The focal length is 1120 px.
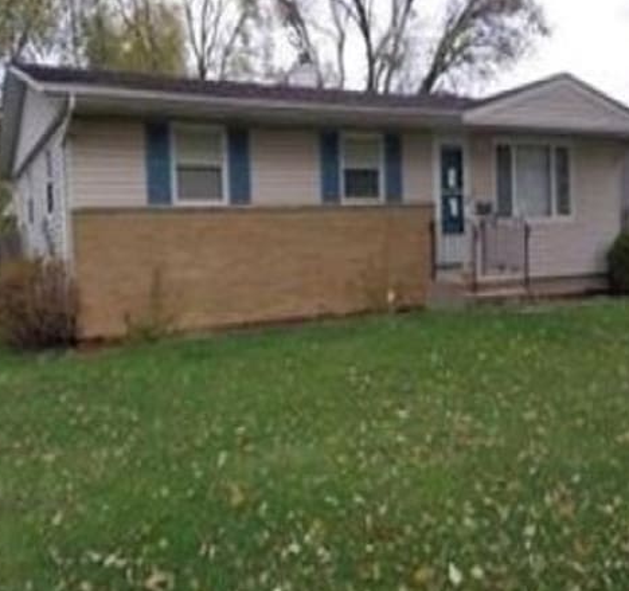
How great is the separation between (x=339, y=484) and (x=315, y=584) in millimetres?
1436

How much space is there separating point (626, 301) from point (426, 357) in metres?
7.13

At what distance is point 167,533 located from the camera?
586cm

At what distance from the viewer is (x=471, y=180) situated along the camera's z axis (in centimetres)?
1912

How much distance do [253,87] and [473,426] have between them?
10.9m

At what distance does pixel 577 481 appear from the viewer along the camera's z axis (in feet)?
22.2

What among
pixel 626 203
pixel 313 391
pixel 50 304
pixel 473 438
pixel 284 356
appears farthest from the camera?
pixel 626 203

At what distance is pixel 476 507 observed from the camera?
6232mm

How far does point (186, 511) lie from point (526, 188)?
48.6 feet

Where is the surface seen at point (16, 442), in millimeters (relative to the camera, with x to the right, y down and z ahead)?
(-2281, 1127, 8568)

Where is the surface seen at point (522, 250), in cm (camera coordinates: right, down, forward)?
(353, -76, 1917)

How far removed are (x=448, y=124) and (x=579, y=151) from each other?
373 cm

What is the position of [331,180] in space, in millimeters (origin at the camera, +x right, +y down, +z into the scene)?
(255, -1745, 17147)

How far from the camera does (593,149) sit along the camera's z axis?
819 inches

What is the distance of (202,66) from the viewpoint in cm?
4143

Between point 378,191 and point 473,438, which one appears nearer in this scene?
point 473,438

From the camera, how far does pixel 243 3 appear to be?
42450mm

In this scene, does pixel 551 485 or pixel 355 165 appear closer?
pixel 551 485

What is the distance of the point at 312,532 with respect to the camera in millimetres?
5776

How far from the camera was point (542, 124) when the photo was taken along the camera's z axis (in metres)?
19.2

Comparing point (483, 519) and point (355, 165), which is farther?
point (355, 165)

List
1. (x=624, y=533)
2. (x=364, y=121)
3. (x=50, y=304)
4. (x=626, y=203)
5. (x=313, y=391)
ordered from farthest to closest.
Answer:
(x=626, y=203) → (x=364, y=121) → (x=50, y=304) → (x=313, y=391) → (x=624, y=533)

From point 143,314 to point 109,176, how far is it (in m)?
1.90
